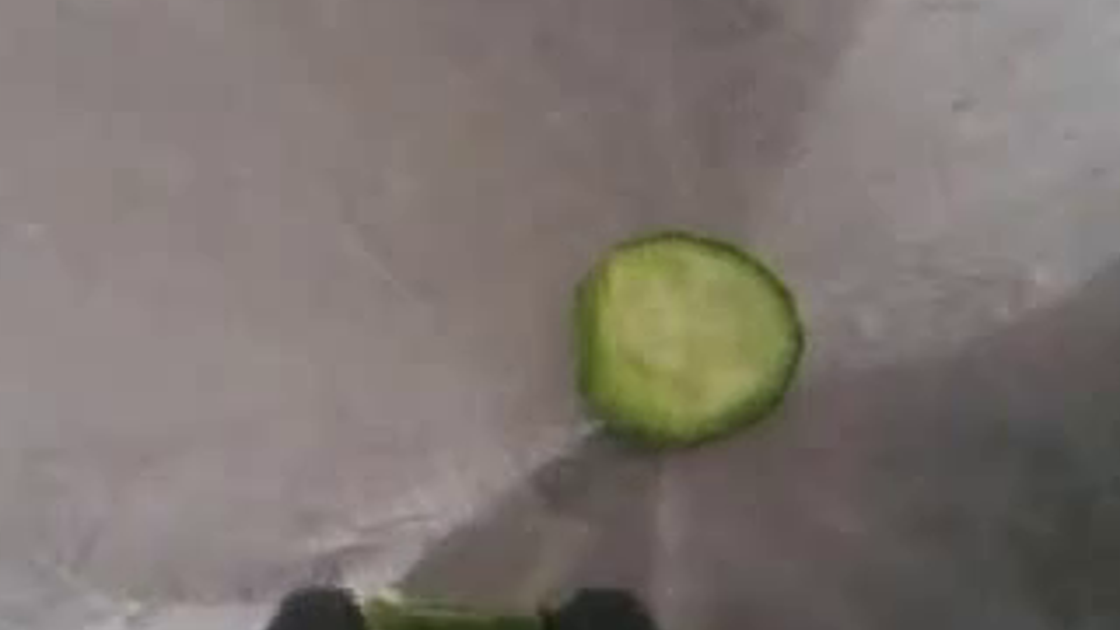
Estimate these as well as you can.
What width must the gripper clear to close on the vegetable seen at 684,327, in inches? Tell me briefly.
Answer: To grasp the vegetable seen at 684,327, the gripper must open about 0.9 inches.
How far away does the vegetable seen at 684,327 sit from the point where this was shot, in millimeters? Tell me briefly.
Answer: The depth of the vegetable seen at 684,327 is 172 millimeters.
